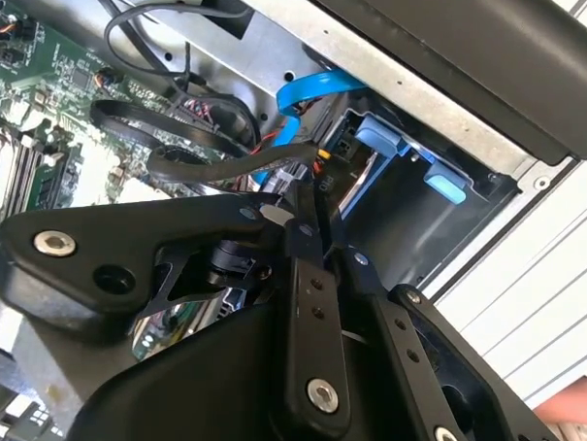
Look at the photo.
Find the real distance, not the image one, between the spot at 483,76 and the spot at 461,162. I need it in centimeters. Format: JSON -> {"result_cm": 3.8}
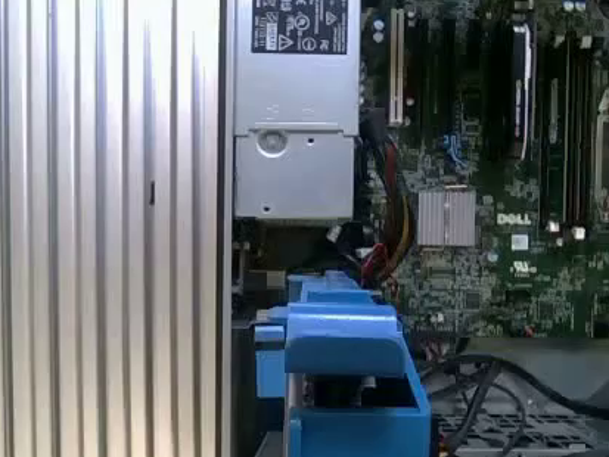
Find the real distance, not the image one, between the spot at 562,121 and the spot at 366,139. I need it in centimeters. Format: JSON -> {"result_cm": 16.0}
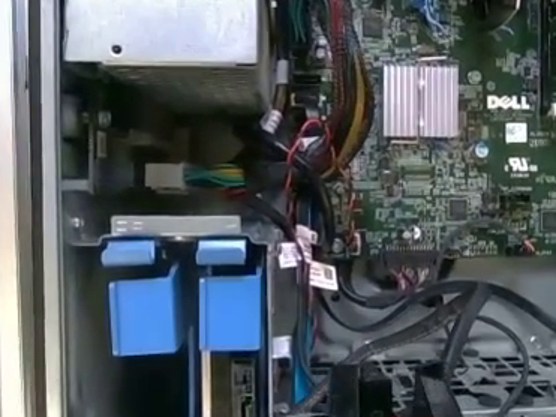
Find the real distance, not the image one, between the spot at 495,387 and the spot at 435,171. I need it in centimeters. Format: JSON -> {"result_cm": 12.5}
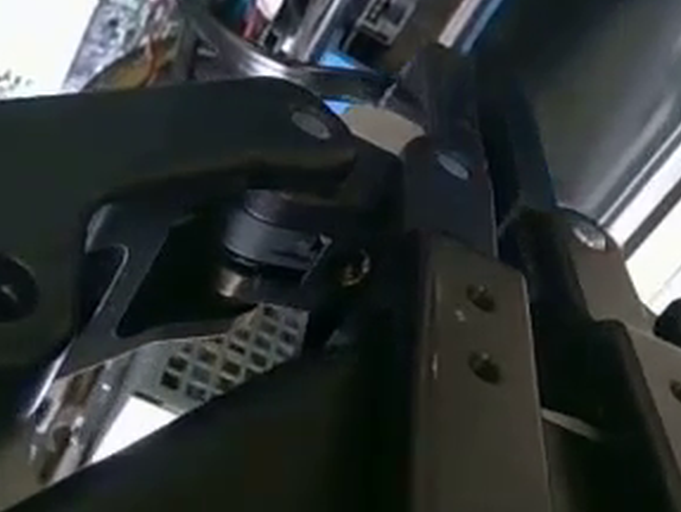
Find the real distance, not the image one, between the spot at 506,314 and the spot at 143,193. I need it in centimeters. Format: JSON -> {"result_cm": 3.7}
